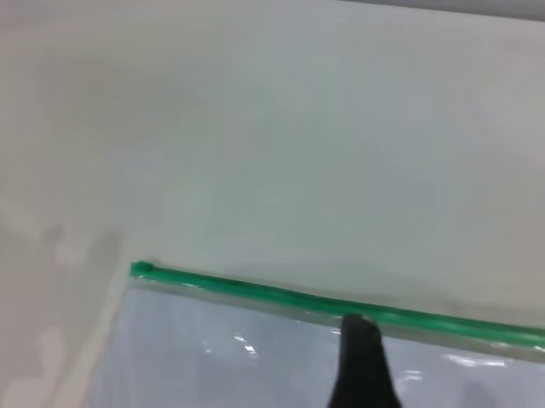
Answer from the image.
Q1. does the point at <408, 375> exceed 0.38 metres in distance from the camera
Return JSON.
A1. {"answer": false}

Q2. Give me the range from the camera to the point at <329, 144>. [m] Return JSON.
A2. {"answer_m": 0.354}

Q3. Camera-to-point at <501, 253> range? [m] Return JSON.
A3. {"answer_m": 0.279}

